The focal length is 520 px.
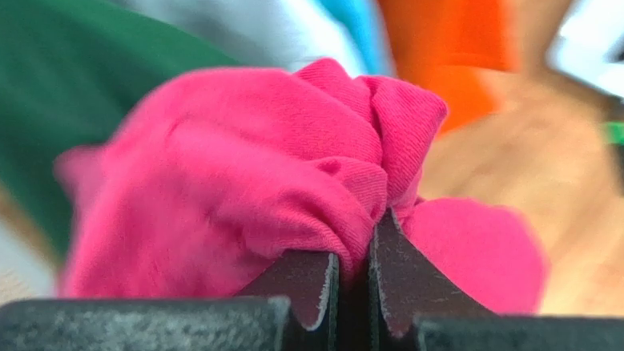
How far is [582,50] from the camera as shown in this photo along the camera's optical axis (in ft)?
2.208

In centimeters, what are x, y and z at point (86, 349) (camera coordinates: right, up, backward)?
(-1.4, -1.1, -3.4)

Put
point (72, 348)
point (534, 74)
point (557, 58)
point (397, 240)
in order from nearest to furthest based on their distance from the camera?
point (72, 348) → point (397, 240) → point (557, 58) → point (534, 74)

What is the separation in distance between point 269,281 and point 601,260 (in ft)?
2.157

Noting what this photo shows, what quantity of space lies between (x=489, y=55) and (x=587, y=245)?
339mm

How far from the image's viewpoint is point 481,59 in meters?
0.438

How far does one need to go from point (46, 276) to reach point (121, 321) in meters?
0.683

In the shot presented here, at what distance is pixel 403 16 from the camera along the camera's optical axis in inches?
16.11

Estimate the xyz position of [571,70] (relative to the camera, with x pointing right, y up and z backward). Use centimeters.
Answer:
(36.0, 14.6, -68.2)

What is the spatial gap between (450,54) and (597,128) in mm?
381

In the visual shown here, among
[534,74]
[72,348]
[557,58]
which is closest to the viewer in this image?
[72,348]

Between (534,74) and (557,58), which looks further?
(534,74)

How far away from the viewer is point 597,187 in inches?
25.94

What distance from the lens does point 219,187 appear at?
0.109 metres

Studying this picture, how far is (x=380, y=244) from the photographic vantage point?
0.338 feet

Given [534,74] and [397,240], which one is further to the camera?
[534,74]

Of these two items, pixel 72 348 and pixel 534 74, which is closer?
pixel 72 348

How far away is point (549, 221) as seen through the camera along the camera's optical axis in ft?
2.117

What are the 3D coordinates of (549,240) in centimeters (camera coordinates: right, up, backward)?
(30.0, -8.1, -63.6)

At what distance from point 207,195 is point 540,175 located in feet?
2.124

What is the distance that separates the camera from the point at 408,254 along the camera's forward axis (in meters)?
0.097

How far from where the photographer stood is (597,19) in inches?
25.99

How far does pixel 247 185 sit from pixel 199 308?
7.1 centimetres
